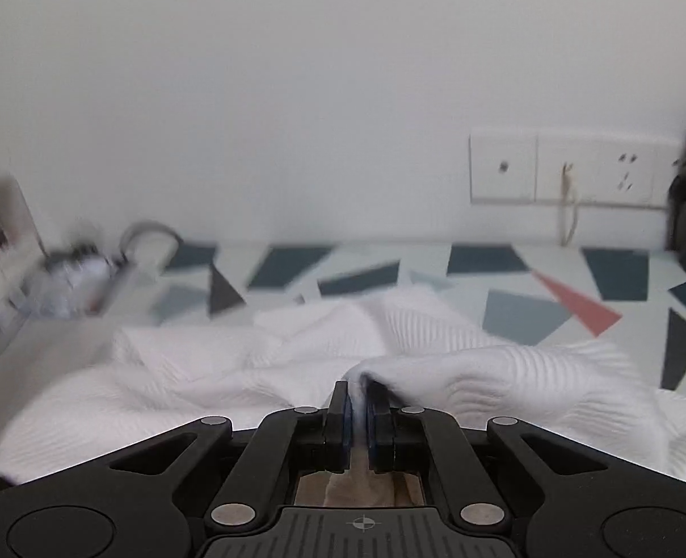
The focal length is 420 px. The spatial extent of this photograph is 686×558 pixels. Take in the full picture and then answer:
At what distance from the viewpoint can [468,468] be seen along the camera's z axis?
69 mm

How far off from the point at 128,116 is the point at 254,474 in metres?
0.698

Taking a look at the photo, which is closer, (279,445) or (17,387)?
(279,445)

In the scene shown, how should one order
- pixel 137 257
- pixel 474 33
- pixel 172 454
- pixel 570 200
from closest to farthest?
pixel 172 454 → pixel 474 33 → pixel 570 200 → pixel 137 257

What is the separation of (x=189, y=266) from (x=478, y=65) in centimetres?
51.2

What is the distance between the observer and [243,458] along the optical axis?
0.240 feet

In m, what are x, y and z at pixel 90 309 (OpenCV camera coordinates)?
(-0.421, 0.048, 0.616)

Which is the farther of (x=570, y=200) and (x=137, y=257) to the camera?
(x=137, y=257)

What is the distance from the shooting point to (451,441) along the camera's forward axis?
8.0 cm

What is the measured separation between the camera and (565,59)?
0.410m

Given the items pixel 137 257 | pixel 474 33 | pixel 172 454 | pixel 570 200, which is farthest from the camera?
pixel 137 257

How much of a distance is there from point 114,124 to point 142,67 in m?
0.122

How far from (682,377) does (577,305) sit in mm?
154

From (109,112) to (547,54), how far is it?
26.25 inches

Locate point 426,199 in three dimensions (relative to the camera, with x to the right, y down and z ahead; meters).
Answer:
(0.113, -0.108, 0.565)

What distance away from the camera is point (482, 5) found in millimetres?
403

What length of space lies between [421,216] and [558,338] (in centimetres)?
25.9

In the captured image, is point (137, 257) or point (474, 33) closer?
point (474, 33)

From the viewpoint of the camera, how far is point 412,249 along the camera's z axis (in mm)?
583

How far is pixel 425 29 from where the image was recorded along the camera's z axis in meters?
0.439

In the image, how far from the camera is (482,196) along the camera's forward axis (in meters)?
0.539

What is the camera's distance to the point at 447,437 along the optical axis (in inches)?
3.22

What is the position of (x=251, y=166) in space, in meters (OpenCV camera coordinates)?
(-0.135, -0.165, 0.604)
